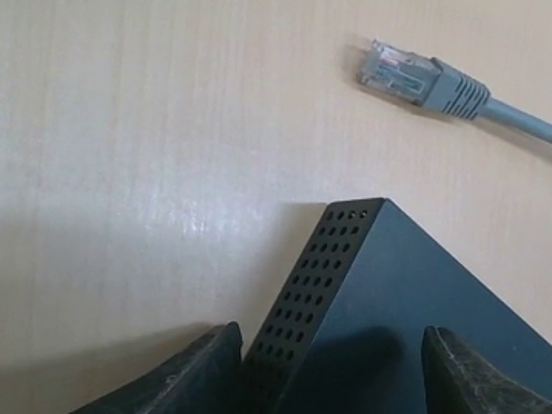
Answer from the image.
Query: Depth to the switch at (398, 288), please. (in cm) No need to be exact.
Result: 15
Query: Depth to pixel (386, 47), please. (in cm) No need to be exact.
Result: 17
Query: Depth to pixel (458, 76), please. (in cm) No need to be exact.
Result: 18
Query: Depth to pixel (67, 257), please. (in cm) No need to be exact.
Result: 14
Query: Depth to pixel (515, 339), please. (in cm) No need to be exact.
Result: 17
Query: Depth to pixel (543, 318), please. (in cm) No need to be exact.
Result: 21
